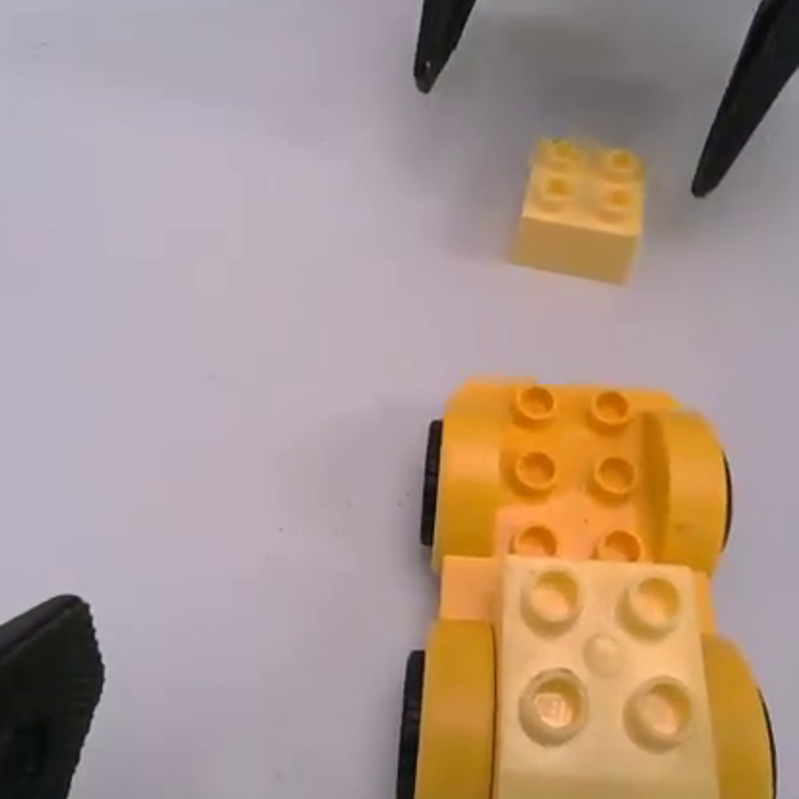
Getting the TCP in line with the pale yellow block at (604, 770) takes 2.1 cm right and 3.0 cm down.
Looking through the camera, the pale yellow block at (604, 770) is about 11.1 cm away.
